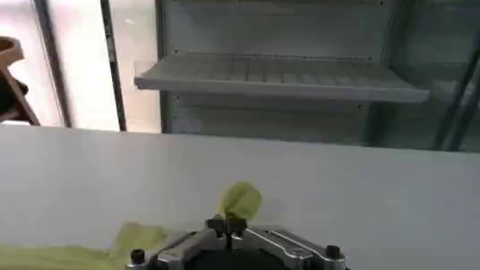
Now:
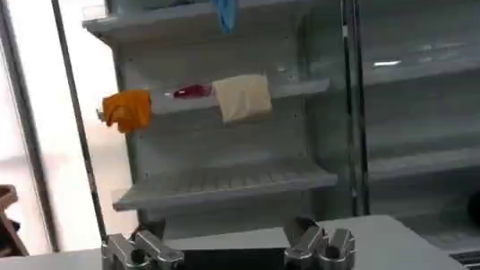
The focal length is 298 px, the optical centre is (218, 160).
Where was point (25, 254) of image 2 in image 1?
[33, 120]
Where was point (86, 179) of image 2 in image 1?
[104, 45]
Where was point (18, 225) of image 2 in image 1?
[25, 88]
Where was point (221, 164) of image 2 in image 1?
[269, 53]
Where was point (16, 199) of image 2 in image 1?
[21, 56]
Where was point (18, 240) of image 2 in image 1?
[25, 104]
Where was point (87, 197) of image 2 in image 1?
[104, 66]
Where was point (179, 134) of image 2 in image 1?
[224, 2]
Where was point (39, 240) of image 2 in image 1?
[49, 109]
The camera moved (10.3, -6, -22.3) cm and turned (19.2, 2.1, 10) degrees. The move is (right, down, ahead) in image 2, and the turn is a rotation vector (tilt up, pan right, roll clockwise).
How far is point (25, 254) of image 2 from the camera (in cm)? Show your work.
Same point in image 1: (33, 120)
Lens distortion: small
Corrected for the turn = (33, 120) rotated by (-19.2, -2.1, -10) degrees = (16, 257)
Shift in x = 16 - 25 = -9 px, too small to triangulate
Depth ~ 165.9 cm
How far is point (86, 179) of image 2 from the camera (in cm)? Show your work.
Same point in image 1: (104, 45)
Lens distortion: small
Corrected for the turn = (104, 45) rotated by (-19.2, -2.1, -10) degrees = (89, 170)
Shift in y = 170 - 179 = -9 px, too small to triangulate
Depth ~ 181.3 cm
